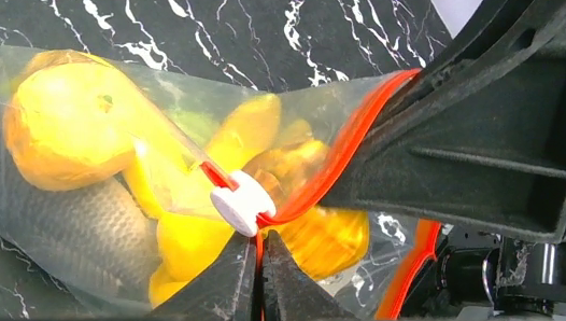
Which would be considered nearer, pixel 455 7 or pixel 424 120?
pixel 424 120

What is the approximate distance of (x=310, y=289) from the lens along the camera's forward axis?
9.1 cm

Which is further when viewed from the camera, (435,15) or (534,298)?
(435,15)

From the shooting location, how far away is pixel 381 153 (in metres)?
0.155

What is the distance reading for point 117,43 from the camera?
37.8 cm

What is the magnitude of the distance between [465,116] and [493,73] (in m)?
0.016

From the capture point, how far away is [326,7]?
51.9 cm

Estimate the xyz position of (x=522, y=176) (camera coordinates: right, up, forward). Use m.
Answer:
(0.079, -0.005, 0.155)

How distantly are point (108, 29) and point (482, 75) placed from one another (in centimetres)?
32.0

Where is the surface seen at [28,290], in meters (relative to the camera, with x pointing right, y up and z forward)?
(-0.174, -0.089, 0.306)

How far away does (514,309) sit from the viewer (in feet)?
1.450

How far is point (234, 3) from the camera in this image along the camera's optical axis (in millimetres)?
451

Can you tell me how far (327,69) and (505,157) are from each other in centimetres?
36.6

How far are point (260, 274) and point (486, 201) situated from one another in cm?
9.1

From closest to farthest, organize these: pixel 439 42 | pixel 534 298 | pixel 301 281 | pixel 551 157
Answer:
1. pixel 301 281
2. pixel 551 157
3. pixel 534 298
4. pixel 439 42

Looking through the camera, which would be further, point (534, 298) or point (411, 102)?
point (534, 298)

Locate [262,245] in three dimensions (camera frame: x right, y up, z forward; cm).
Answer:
(-0.6, -2.3, 12.4)

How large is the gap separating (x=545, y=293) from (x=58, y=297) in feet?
1.316

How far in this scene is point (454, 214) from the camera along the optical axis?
159 mm

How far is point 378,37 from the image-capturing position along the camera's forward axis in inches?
21.95

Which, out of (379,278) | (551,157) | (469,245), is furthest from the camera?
(469,245)

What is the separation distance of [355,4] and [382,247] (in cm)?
27.8

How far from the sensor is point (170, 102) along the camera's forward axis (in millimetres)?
390
